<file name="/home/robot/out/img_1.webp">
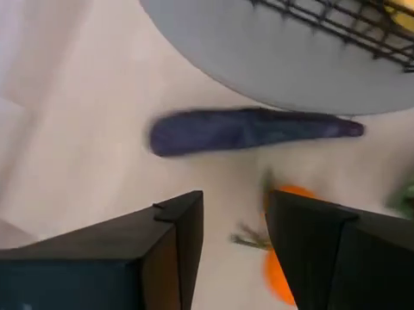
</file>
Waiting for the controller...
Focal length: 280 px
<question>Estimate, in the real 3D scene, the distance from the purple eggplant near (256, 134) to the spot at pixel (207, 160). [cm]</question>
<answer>6.3 cm</answer>
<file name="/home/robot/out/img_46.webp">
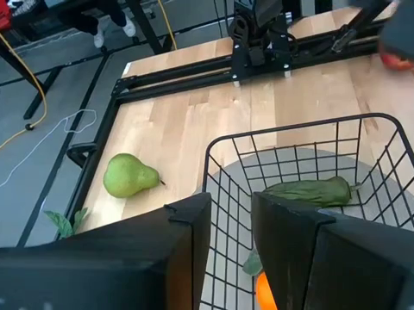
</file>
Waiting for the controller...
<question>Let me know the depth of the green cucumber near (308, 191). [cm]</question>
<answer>40.2 cm</answer>
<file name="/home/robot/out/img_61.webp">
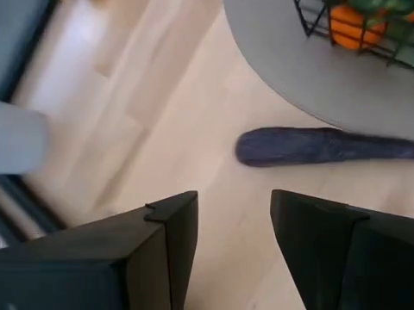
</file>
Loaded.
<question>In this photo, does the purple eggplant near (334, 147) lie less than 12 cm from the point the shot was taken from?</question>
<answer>no</answer>
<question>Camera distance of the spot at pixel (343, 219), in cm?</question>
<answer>6.6 cm</answer>
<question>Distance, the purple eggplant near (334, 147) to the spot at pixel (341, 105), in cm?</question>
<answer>4.3 cm</answer>
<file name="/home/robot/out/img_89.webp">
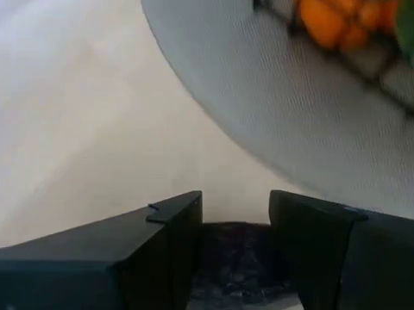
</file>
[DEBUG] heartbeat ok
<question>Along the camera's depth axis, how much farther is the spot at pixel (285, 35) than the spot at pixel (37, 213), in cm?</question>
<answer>3.6 cm</answer>
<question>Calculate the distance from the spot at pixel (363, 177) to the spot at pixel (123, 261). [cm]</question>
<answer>15.5 cm</answer>
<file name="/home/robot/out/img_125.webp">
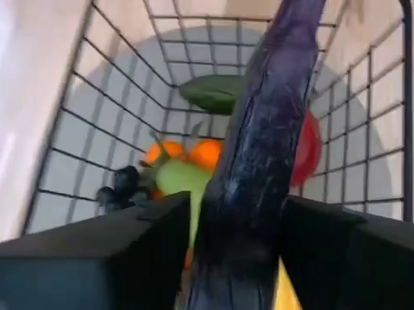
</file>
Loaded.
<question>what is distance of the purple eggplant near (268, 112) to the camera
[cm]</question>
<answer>8.9 cm</answer>
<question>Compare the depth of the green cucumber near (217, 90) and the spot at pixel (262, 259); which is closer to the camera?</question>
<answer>the spot at pixel (262, 259)</answer>
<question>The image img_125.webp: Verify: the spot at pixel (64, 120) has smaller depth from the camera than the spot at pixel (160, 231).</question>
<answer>no</answer>
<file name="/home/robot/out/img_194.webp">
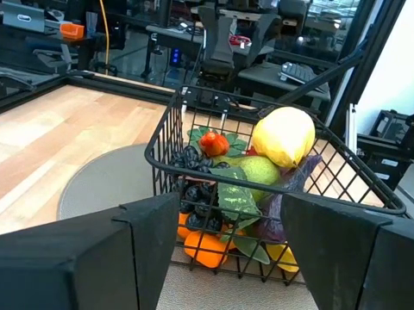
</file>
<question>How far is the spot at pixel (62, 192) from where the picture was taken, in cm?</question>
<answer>37.6 cm</answer>
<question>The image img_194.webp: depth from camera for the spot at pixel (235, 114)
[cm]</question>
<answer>75.9 cm</answer>
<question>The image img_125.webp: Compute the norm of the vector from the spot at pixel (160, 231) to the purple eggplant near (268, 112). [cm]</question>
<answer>5.1 cm</answer>
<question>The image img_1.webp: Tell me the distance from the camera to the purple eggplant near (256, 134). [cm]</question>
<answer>25.8 cm</answer>
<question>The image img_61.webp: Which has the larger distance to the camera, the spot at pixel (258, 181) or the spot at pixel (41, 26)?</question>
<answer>the spot at pixel (41, 26)</answer>
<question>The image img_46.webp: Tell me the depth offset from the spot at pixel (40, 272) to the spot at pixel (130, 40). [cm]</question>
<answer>360.1 cm</answer>
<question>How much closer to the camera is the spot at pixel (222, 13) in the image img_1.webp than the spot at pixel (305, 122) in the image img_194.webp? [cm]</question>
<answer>10.8 cm</answer>
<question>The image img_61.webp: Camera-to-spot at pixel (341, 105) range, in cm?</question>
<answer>27.7 cm</answer>
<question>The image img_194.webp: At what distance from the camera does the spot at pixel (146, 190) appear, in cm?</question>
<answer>41.4 cm</answer>
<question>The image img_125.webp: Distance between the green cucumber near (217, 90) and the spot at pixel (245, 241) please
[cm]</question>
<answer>23.4 cm</answer>
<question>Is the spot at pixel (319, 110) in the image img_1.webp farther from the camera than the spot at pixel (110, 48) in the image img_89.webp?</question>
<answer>yes</answer>
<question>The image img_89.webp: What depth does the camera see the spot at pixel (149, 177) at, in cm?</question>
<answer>15.3 cm</answer>
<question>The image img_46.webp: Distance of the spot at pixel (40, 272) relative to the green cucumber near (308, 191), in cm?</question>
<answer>40.3 cm</answer>
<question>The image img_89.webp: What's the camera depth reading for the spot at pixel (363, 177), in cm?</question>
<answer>15.8 cm</answer>
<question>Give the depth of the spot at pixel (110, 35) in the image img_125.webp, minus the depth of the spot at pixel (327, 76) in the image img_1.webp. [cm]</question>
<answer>13.3 cm</answer>
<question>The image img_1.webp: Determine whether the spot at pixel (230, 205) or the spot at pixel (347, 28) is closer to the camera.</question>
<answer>the spot at pixel (347, 28)</answer>
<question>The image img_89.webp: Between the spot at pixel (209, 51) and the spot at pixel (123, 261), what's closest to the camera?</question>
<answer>the spot at pixel (123, 261)</answer>
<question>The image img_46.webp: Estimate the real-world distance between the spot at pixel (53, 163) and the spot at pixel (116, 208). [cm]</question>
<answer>236.4 cm</answer>
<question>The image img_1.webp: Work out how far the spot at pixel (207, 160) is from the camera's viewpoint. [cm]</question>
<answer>29.5 cm</answer>
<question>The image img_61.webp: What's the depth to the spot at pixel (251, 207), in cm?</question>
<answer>34.3 cm</answer>
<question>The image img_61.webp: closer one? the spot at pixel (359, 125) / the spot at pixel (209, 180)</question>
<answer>the spot at pixel (359, 125)</answer>
